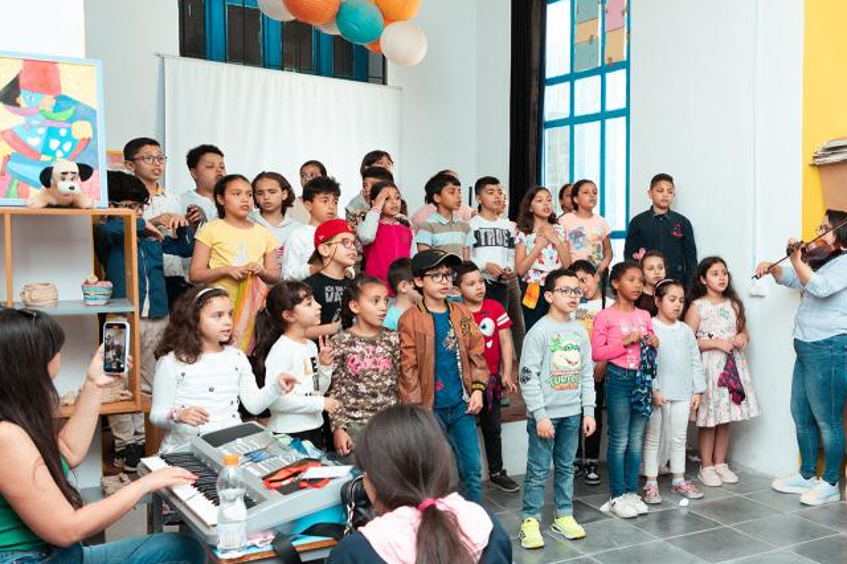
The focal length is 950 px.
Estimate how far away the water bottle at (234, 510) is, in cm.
225.6
